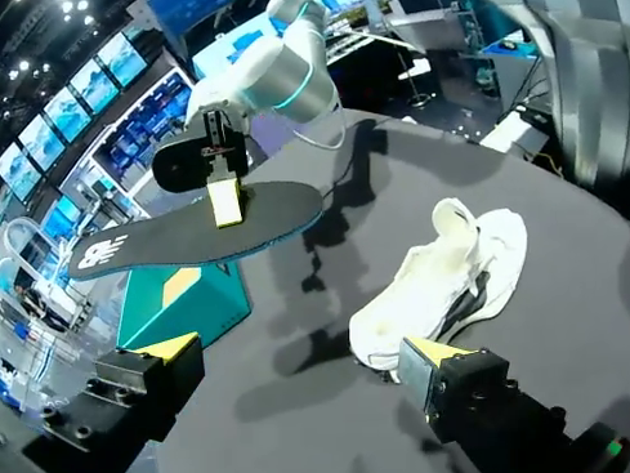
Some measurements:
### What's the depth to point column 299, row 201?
23.0 cm.

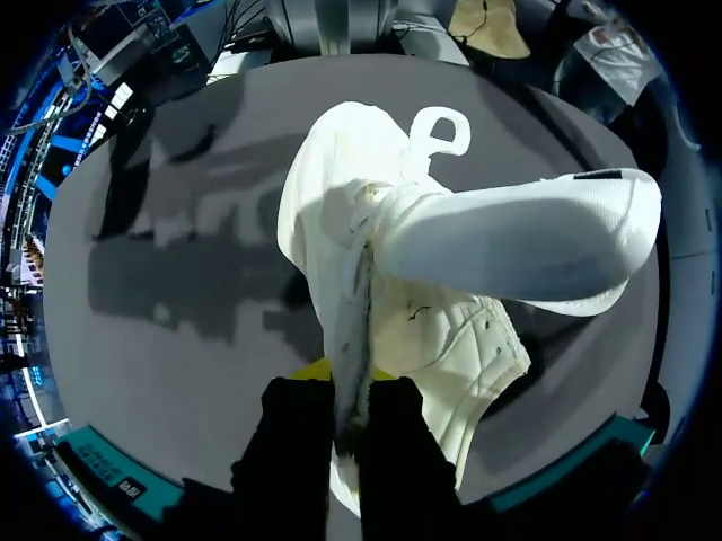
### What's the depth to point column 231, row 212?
20.3 cm.

